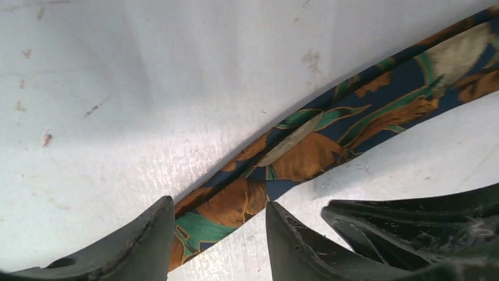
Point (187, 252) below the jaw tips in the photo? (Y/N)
Y.

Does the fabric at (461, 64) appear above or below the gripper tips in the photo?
Above.

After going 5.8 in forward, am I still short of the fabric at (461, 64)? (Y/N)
N.

